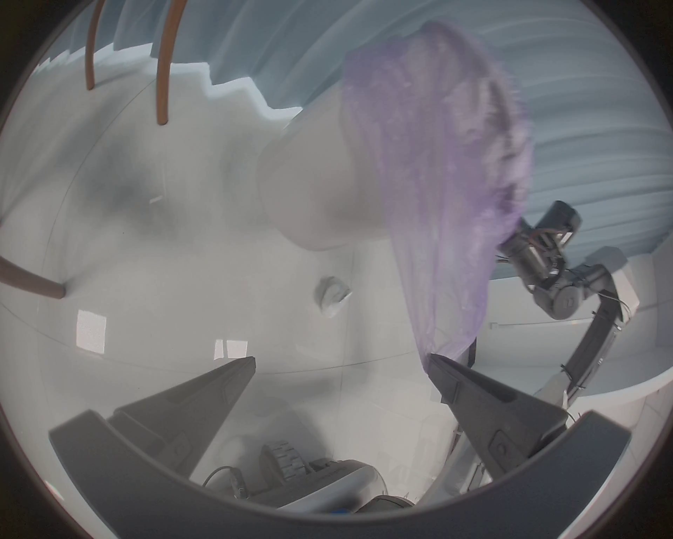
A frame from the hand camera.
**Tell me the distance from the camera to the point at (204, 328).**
30.8 centimeters.

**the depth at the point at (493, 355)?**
159.8 centimeters.

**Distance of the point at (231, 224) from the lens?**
36.9 centimeters.

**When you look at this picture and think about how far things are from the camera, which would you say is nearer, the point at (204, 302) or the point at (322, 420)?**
The point at (204, 302).

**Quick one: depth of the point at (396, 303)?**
76.9 centimeters.

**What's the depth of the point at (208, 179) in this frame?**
33.5 centimeters.

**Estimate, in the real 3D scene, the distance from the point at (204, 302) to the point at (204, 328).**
5.3 centimeters.

